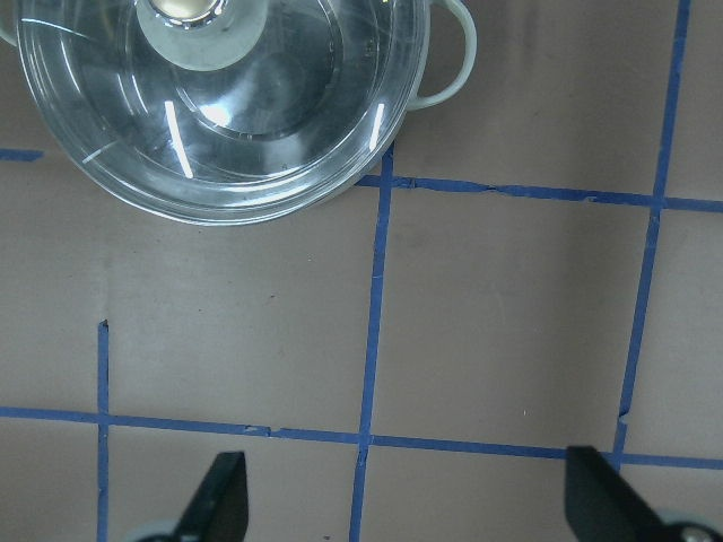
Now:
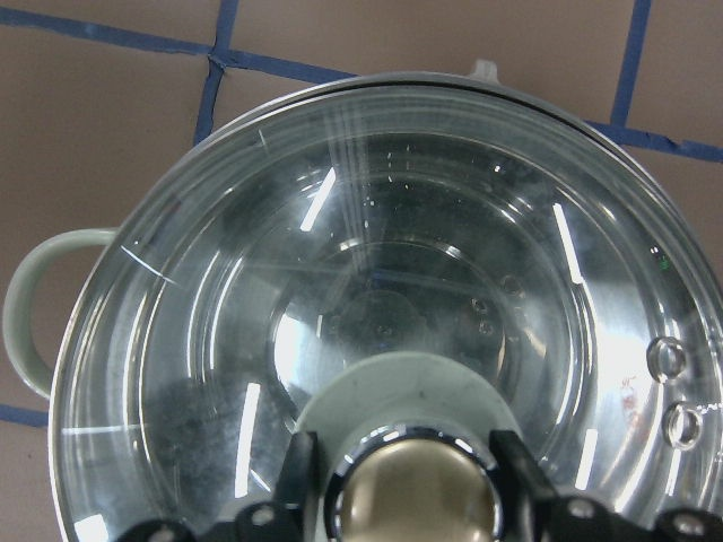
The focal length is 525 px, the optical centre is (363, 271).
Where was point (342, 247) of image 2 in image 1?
out of view
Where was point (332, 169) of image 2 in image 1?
out of view
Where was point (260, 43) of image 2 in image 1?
out of view
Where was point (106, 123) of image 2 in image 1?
out of view
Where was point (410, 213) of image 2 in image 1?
out of view
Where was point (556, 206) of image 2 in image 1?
out of view
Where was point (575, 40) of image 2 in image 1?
out of view
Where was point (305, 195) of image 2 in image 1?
out of view
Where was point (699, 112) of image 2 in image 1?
out of view
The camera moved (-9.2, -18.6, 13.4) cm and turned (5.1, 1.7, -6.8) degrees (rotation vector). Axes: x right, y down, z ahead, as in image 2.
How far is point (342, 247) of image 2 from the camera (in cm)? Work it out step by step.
Same point in image 1: out of view, so can't triangulate
Depth by eye ≈ 22.3 cm
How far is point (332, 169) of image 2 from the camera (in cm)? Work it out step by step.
Same point in image 1: out of view, so can't triangulate
Depth by eye ≈ 20.1 cm
